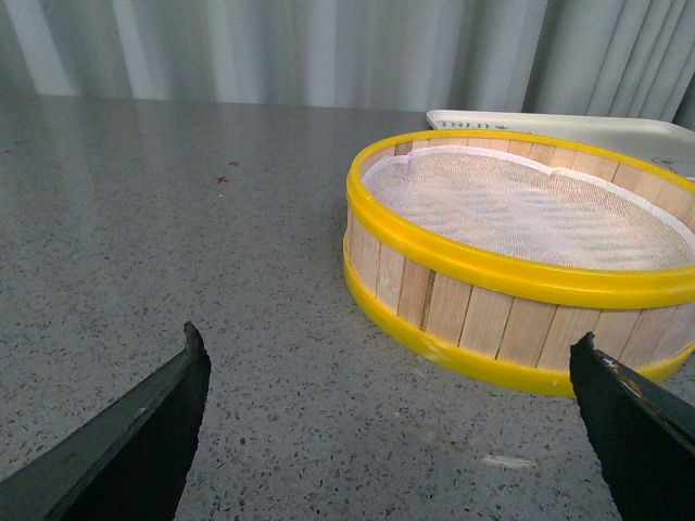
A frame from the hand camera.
Question: Left or right: where is the steamer basket at (497, 317) relative to the jaws?
1. right
2. left
Answer: 1. right

Question: Along the gripper's pointing direction, would the steamer basket at (497, 317) lie beyond a 5.8 centimeters advance?
1. No
2. Yes
Answer: 2. Yes

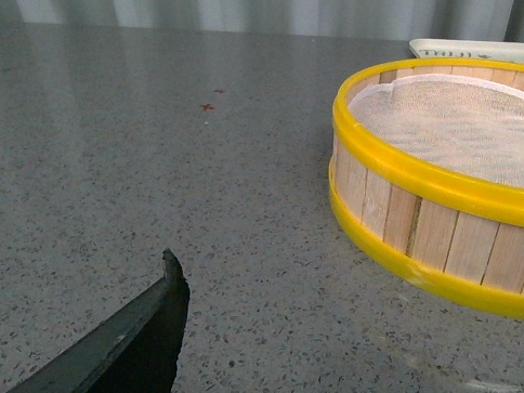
Question: Left or right: where is the steamer basket at (471, 239) relative to the jaws?
1. right
2. left
Answer: 1. right

Question: Along the gripper's pointing direction, would the steamer basket at (471, 239) lie beyond a 4 centimeters advance?
1. Yes
2. No
Answer: 1. Yes

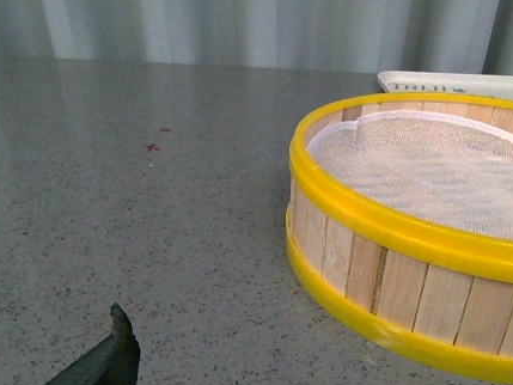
Question: Left or right: where is the steamer basket at (456, 299) relative to the jaws?
1. left
2. right
Answer: 2. right

Question: Along the gripper's pointing direction, would the steamer basket at (456, 299) lie beyond a 20 centimeters advance?
1. No
2. Yes
Answer: 1. No

